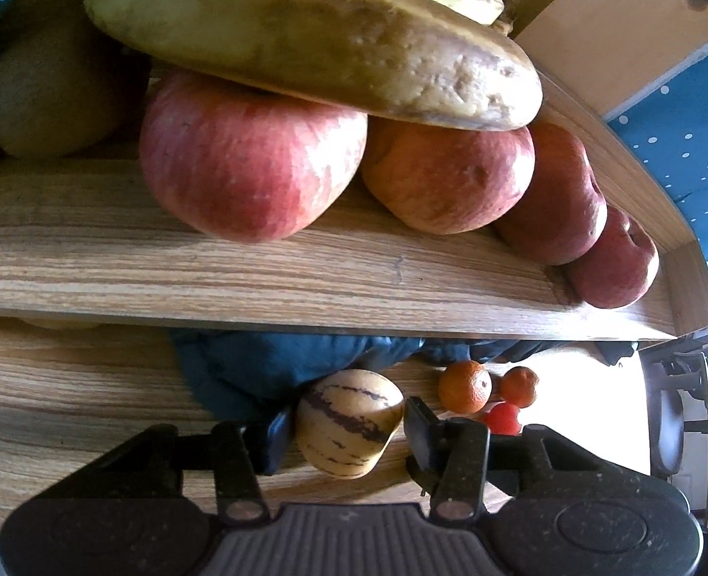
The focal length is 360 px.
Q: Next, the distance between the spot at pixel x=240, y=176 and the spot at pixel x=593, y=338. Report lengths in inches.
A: 9.1 inches
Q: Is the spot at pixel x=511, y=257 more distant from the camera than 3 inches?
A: yes
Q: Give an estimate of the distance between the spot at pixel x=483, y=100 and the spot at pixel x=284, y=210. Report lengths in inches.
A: 2.1 inches
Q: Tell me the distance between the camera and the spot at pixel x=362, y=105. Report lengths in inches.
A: 2.5 inches
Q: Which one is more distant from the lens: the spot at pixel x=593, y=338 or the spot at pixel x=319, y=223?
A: the spot at pixel x=593, y=338
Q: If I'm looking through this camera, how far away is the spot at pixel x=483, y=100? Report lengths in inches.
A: 2.6 inches
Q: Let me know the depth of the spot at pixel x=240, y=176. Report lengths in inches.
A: 2.9 inches
